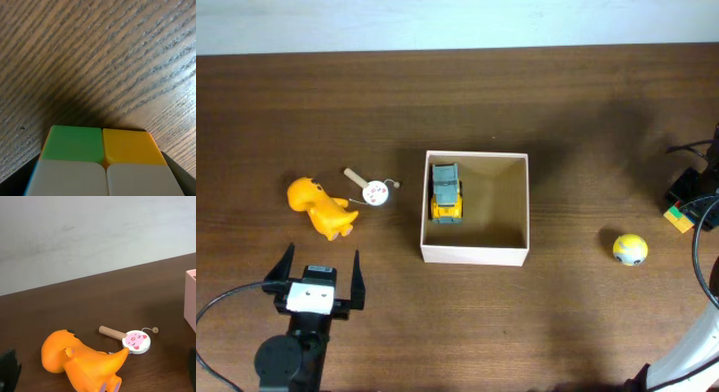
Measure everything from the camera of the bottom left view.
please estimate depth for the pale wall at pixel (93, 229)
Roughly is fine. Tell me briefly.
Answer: About 56 centimetres from the camera.
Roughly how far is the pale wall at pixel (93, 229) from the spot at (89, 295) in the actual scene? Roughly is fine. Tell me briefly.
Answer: Around 21 centimetres.
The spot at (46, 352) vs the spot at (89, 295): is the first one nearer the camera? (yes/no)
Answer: Yes
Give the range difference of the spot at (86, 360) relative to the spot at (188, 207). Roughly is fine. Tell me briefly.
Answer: Depth difference is -31 centimetres.
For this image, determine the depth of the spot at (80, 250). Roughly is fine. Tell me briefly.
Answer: I'd estimate 59 centimetres.
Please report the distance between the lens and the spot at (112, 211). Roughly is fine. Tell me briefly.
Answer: Roughly 54 centimetres from the viewpoint.
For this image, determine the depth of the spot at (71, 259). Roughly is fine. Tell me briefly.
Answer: I'd estimate 60 centimetres.
